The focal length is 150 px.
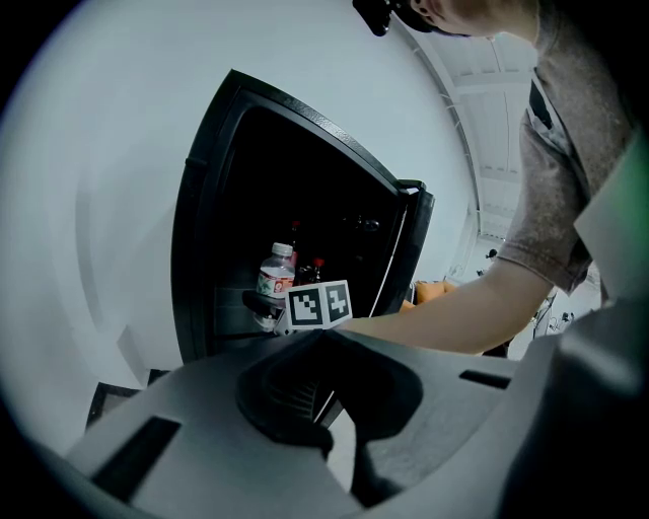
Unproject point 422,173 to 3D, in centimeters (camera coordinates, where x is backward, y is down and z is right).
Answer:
(-104.0, -69.7, 80.1)

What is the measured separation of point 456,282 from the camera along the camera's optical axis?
2.41 m

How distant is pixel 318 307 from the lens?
0.20 metres

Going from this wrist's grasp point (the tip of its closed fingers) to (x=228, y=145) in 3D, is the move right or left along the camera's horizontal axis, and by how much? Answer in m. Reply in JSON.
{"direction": "left", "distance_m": 0.099}

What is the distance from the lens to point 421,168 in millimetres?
1015

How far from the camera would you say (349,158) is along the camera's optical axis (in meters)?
0.19

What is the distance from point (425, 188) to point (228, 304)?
617mm

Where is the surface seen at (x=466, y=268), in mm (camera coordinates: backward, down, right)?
(-2789, 222, 3282)

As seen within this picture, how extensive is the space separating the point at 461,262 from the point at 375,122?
3854mm

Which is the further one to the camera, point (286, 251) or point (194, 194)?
point (286, 251)

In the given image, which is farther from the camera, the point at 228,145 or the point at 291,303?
the point at 291,303

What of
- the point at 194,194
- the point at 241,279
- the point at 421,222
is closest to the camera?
the point at 194,194

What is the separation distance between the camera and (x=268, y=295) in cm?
28.3

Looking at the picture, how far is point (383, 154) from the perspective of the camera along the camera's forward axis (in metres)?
0.76

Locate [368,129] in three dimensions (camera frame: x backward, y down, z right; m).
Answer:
(-0.646, -0.678, 0.230)

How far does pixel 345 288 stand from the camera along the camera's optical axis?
0.24 metres

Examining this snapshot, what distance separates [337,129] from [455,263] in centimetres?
385.2

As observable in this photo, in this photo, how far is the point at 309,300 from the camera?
0.692 ft

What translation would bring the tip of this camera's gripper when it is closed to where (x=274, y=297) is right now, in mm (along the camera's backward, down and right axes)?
(-179, 23, -107)

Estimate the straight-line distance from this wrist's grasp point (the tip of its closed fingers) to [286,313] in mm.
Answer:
148

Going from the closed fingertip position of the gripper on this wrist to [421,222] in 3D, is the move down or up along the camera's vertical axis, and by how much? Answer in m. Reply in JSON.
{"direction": "up", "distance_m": 0.129}

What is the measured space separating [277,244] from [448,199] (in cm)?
220.0

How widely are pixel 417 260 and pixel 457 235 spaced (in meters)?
3.04

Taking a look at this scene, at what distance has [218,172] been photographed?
0.382ft

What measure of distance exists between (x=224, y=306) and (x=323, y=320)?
39.5cm

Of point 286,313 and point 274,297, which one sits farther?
point 274,297

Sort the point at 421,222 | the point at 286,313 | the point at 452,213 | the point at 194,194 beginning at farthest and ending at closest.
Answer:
the point at 452,213 → the point at 421,222 → the point at 286,313 → the point at 194,194
